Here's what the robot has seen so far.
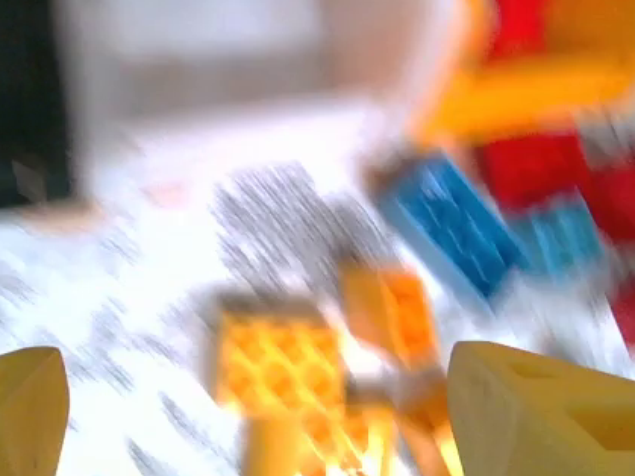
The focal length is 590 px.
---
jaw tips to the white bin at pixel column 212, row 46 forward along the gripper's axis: 16.5cm
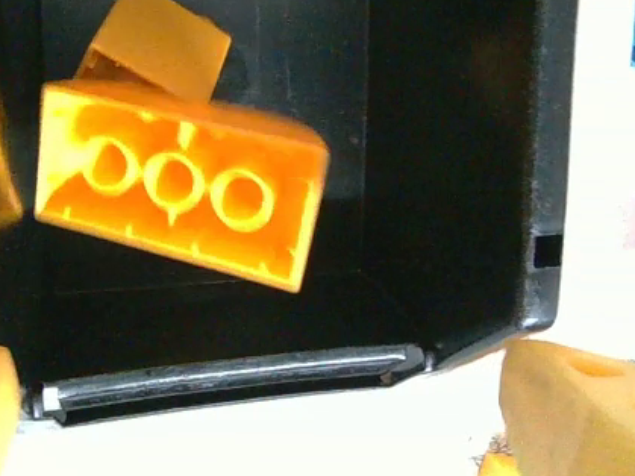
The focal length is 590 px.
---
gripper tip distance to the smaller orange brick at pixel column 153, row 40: 9.0cm
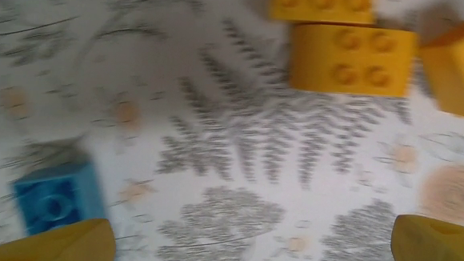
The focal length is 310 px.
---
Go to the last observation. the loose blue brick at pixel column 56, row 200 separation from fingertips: 10.9cm
